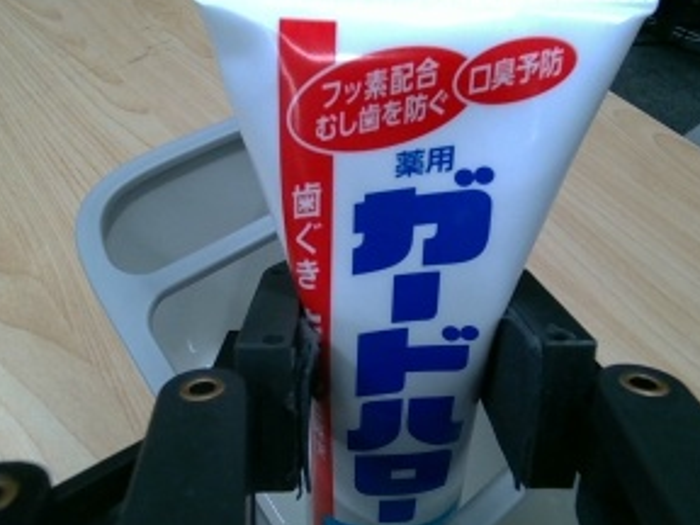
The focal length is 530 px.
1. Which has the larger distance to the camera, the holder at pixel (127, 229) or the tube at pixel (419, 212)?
the holder
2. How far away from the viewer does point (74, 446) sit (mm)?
204 millimetres
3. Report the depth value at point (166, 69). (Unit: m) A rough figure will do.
0.33 metres
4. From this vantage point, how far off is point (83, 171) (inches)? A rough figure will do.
11 inches
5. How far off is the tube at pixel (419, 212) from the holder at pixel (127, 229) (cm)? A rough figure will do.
9 centimetres
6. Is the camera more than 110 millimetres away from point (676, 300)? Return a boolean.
true
